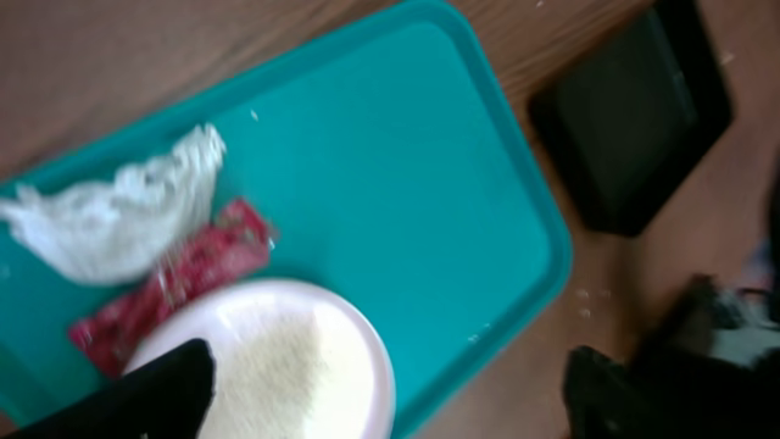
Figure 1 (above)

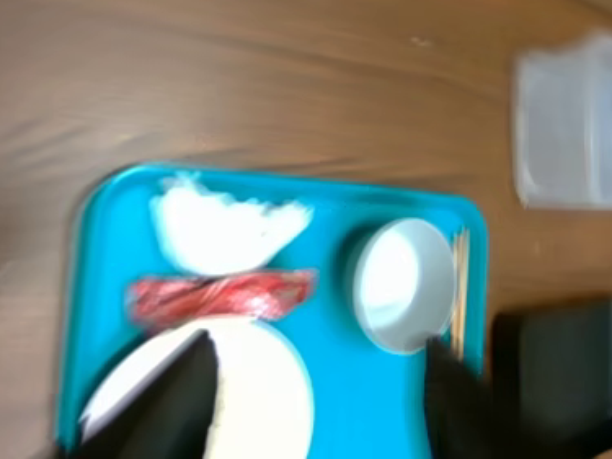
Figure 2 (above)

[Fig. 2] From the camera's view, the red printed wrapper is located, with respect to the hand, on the left.
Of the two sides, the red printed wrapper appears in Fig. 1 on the left.
